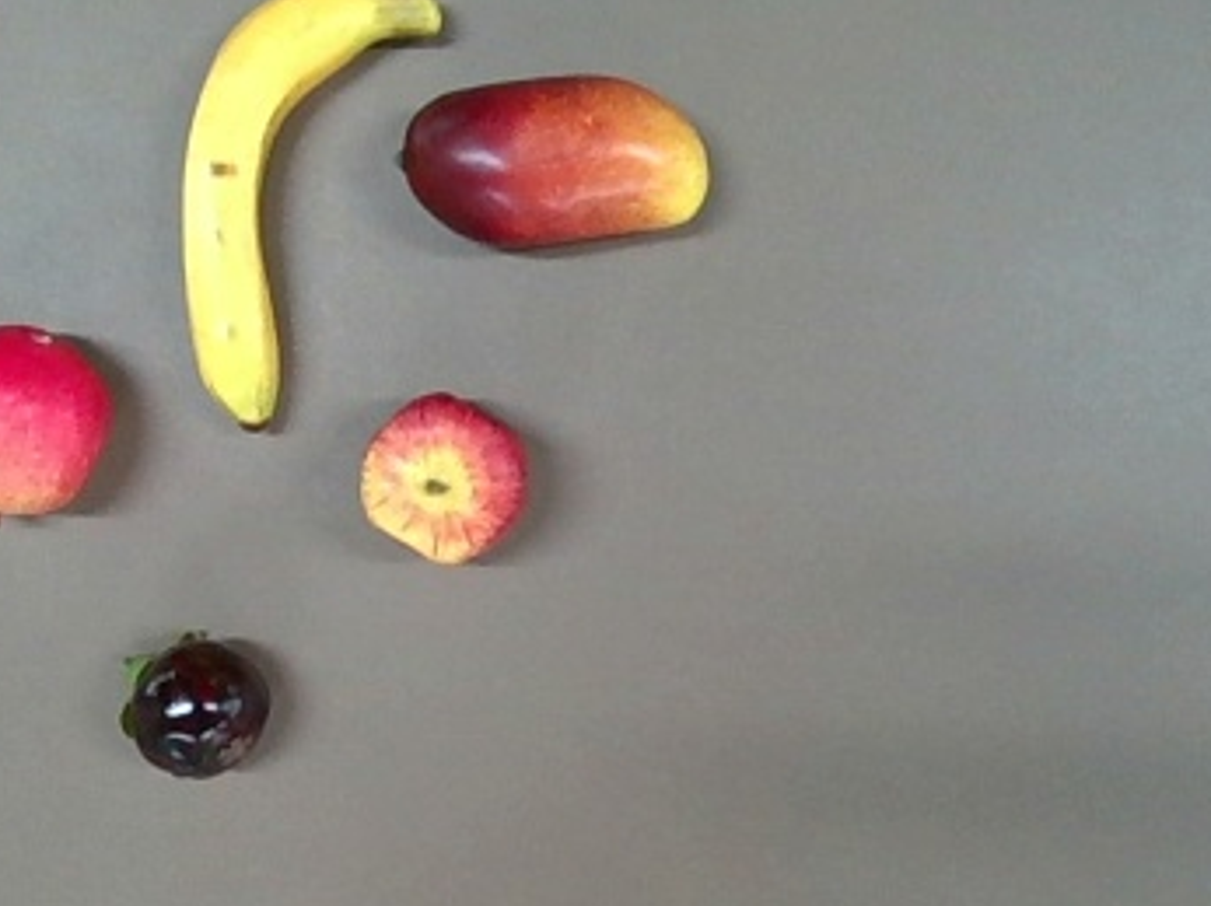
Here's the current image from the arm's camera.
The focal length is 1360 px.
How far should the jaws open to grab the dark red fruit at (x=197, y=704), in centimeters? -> Best guess: 6.0 centimeters.
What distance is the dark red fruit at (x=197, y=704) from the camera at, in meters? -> The dark red fruit at (x=197, y=704) sits about 0.580 meters away.
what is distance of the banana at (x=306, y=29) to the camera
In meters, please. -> 0.546 meters from the camera.
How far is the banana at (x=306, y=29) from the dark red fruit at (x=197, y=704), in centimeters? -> Around 28.2 centimeters, point to point.
